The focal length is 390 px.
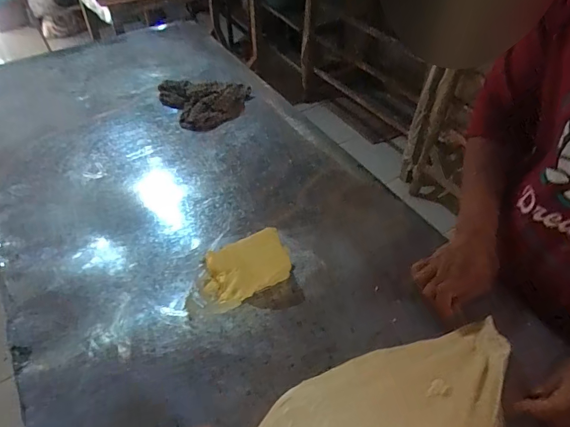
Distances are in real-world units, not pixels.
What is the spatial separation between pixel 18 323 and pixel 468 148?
745 mm

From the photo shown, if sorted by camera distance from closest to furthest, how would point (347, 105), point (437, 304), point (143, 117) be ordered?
point (437, 304) < point (143, 117) < point (347, 105)

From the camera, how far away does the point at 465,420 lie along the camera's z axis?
42.2 centimetres

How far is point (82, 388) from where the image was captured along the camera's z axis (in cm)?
48.7

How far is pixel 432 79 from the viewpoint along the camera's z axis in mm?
1682

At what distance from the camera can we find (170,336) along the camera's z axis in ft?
1.75

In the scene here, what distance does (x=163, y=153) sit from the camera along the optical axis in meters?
0.82

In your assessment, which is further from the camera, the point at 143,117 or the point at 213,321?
the point at 143,117

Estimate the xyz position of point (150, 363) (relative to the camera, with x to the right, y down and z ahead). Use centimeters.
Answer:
(-17.2, 19.2, 50.7)

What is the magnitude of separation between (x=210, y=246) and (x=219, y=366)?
0.20 meters

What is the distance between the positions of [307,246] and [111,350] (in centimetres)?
31.8

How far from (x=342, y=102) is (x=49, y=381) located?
8.160 feet

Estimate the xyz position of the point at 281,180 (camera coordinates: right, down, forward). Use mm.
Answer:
(-7, -63, 752)

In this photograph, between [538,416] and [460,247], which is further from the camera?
[460,247]

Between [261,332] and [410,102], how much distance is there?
2.22 meters

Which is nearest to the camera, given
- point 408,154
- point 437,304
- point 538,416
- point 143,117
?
point 538,416

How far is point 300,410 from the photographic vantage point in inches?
17.08

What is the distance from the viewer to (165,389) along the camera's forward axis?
19.07 inches

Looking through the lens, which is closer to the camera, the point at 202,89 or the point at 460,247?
the point at 460,247

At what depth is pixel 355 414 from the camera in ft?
1.37

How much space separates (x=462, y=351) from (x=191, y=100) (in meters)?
0.77

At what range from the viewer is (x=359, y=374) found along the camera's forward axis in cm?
45.8

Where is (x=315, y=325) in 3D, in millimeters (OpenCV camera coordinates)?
(42, 155, 545)
